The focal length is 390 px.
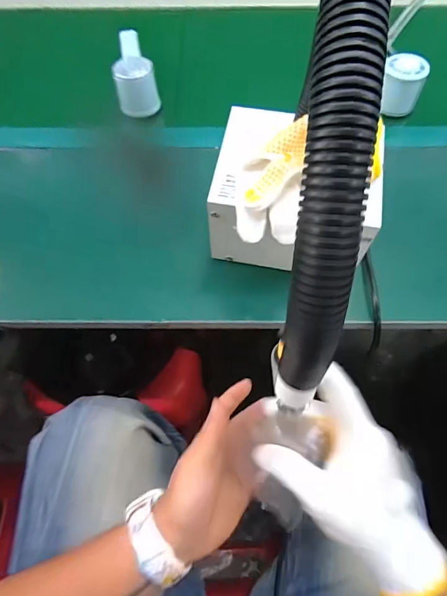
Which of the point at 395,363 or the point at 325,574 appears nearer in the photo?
the point at 325,574

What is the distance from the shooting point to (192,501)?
1.017 ft

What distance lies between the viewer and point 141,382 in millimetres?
631

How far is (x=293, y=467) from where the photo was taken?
0.318 m

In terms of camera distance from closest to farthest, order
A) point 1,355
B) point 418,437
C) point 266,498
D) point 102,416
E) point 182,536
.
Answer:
point 182,536
point 266,498
point 102,416
point 418,437
point 1,355

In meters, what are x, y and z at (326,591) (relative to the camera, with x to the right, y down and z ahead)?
(0.113, 0.324, 0.428)

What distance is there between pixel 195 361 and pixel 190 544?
1.270 ft

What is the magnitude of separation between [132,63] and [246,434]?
0.504m

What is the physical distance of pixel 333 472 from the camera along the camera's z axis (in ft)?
1.027

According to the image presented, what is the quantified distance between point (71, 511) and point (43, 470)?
51 mm

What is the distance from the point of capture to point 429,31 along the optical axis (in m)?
1.266

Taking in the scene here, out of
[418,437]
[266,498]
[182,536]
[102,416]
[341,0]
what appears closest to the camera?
[341,0]

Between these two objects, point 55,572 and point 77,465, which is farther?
point 77,465

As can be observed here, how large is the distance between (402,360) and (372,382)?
0.095 meters

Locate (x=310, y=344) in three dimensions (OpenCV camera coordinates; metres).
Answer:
(0.045, 0.024, 0.200)

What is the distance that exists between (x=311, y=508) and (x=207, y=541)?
94mm

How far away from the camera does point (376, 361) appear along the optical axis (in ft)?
3.288

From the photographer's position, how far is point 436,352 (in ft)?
3.170

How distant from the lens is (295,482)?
0.315m

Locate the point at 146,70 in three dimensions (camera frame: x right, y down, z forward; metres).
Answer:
(-0.106, -0.312, 0.531)

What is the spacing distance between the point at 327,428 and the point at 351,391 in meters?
0.040

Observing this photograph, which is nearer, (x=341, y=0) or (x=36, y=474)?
(x=341, y=0)

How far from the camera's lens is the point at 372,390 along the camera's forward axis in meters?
0.986
